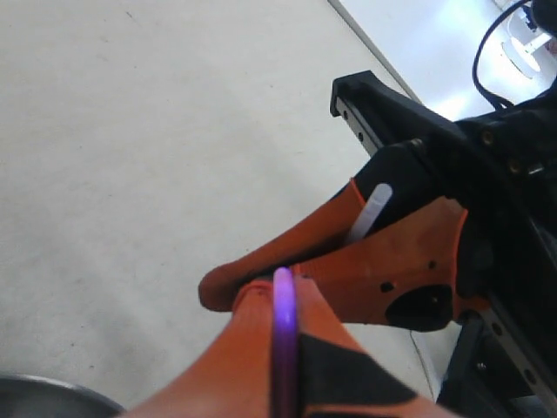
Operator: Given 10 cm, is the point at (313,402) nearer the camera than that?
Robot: Yes.
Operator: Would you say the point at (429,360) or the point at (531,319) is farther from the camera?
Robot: The point at (429,360).
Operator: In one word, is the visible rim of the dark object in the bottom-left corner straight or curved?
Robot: Curved
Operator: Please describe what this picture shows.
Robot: The picture shows an orange and black robotic gripper with a slender purple object near its fingers, above a pale surface with part of a dark object at the lower left.
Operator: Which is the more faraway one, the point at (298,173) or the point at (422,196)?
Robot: The point at (298,173).
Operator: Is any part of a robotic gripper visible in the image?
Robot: Yes, it is visible.
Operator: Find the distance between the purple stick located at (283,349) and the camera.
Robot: Approx. 9.2 cm.
